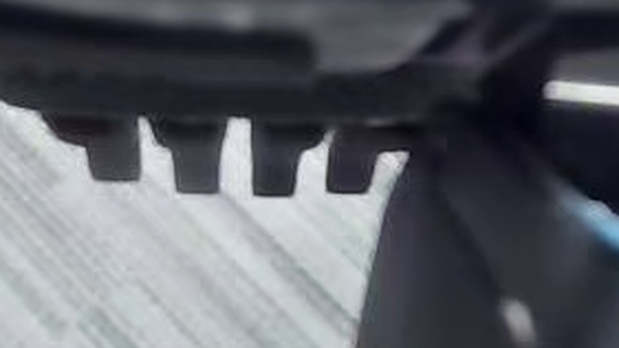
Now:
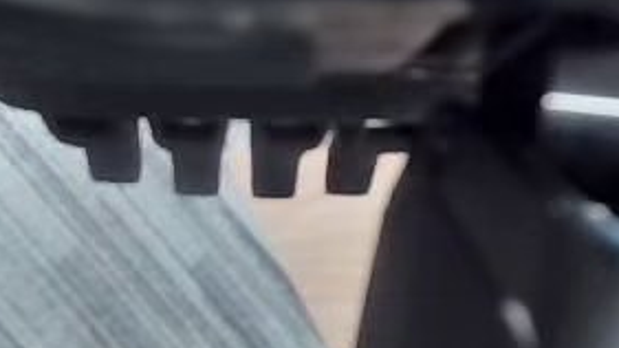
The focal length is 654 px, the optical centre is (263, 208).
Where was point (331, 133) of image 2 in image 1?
on the gripper
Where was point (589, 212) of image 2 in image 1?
on the gripper
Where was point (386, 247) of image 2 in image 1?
on the gripper
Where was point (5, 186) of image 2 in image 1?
out of view
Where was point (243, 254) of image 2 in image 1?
out of view
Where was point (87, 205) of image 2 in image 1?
out of view
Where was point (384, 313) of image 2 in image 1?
on the gripper
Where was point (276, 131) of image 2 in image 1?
on the gripper
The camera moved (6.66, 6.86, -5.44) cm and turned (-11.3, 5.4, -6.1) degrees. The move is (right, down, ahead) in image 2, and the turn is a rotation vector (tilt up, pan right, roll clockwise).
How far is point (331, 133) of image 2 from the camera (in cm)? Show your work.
Same point in image 1: it moves with the camera, so can't triangulate
Estimated depth ≈ 10.6 cm
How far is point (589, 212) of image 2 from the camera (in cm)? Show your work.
Same point in image 1: it moves with the camera, so can't triangulate
Estimated depth ≈ 4.5 cm
